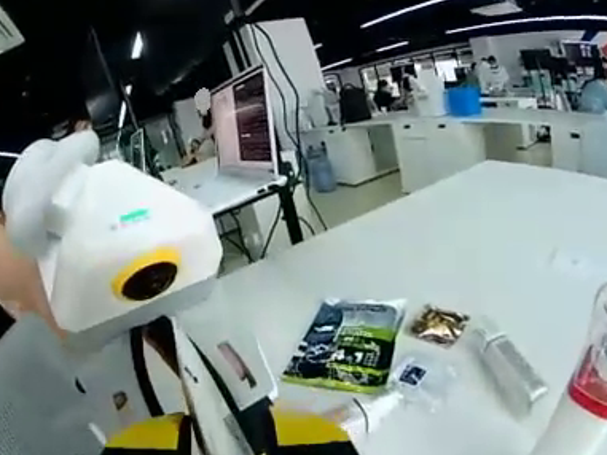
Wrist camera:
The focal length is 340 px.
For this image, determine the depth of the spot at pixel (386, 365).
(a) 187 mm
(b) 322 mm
b
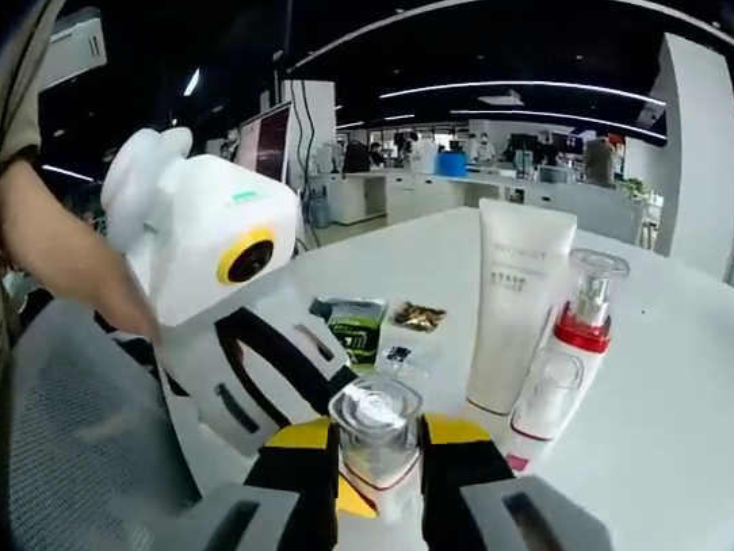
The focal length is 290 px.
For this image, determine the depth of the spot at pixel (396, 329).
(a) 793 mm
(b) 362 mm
b
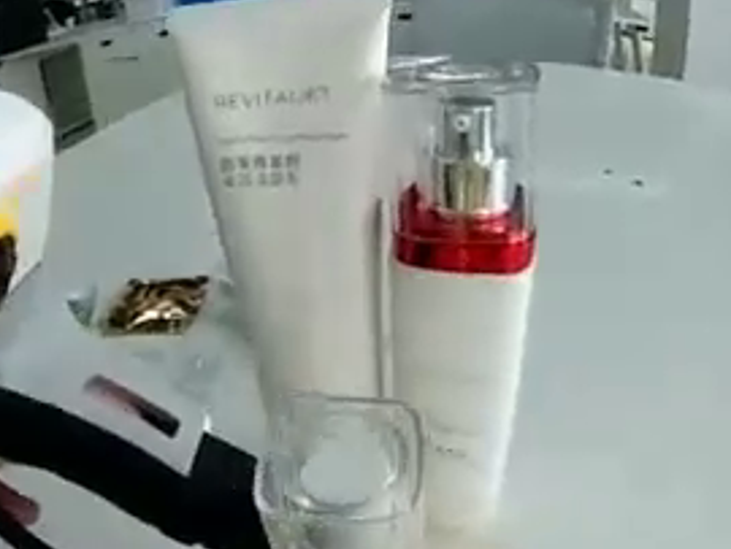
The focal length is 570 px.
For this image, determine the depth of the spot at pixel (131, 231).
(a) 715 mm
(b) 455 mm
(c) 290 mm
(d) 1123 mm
b
